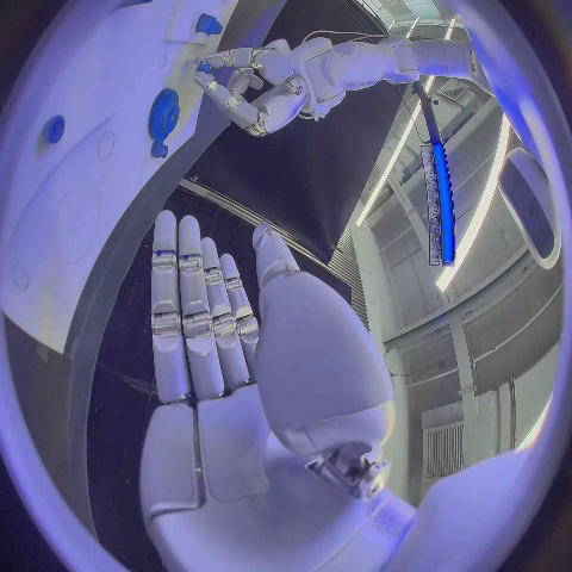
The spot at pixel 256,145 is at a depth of 0.801 m.
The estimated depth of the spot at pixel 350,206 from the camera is 1.065 m.
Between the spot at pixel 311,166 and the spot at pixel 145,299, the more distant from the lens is the spot at pixel 311,166.
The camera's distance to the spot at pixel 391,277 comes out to 2.610 m.
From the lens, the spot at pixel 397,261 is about 2.519 m away.
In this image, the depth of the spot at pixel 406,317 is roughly 2.218 m.
